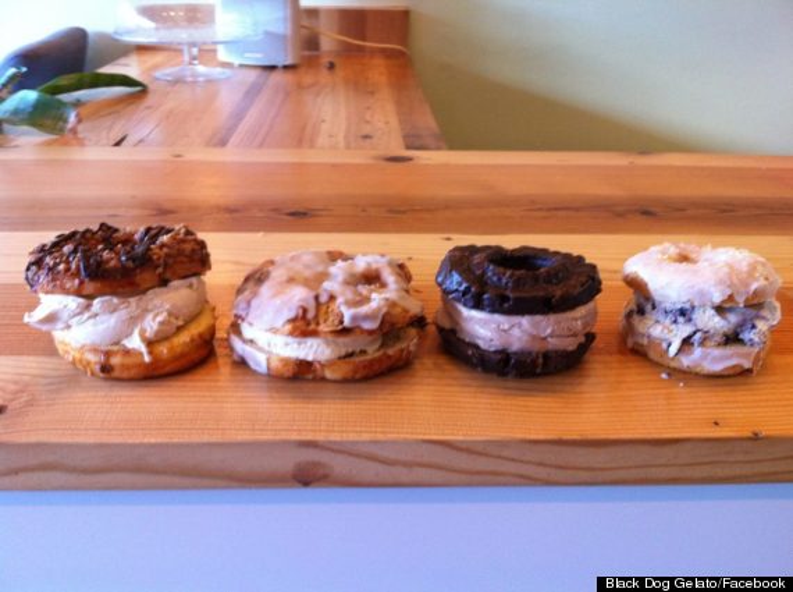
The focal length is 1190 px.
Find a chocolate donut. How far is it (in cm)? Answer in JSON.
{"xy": [516, 308], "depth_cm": 58.2}
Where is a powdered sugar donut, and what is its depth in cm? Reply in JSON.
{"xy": [701, 308], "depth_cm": 59.9}
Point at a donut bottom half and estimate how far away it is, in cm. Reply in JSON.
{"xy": [330, 368], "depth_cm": 58.6}
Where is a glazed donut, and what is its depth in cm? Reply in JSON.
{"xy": [326, 316], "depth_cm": 58.4}
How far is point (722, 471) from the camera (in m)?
0.561
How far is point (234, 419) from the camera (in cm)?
55.9
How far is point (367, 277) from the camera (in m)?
0.622
